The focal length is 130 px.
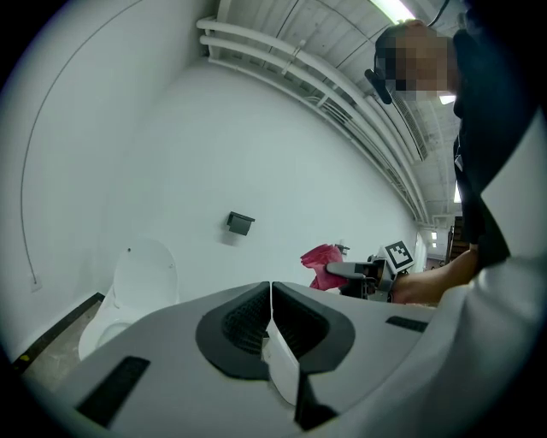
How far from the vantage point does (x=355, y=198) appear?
144.2cm

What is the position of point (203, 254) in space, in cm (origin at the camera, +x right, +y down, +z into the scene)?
(-48.1, 26.0, 85.6)

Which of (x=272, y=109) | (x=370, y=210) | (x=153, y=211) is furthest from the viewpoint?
(x=370, y=210)

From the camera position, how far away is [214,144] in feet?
2.90

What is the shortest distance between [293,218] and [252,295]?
1.06 m

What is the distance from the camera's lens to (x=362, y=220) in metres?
1.50

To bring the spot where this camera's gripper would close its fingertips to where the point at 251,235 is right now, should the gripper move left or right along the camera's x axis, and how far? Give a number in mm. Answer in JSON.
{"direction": "left", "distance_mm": 153}

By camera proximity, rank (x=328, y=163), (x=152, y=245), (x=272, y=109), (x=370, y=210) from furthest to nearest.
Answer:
1. (x=370, y=210)
2. (x=328, y=163)
3. (x=272, y=109)
4. (x=152, y=245)

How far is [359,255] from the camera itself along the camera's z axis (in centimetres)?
148.4

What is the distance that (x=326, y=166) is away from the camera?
1.27 meters

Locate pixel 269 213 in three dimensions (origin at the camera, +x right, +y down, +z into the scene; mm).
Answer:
(-6, -43, 1039)

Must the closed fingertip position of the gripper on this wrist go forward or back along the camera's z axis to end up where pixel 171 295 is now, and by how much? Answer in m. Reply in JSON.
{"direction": "forward", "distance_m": 0.380}

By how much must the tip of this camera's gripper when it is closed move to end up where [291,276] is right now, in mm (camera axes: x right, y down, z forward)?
(180, 476, 998)

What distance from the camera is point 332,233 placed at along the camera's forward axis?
1.29m

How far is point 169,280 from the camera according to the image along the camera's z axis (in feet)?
1.66

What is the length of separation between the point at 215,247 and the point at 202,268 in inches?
7.36

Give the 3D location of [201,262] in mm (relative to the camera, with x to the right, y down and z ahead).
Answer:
(-502, 317, 847)

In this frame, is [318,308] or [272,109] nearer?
[318,308]

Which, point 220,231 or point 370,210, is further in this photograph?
point 370,210

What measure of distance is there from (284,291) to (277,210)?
98.5 centimetres

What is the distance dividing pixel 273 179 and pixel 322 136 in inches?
33.91

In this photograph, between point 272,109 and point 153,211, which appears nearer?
point 153,211

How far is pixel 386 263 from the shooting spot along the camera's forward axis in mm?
203

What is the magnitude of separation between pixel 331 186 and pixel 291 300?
1.43 meters

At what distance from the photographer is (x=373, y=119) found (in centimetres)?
97.8

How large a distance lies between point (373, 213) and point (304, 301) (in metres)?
2.18

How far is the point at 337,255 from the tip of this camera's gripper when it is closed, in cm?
23.2
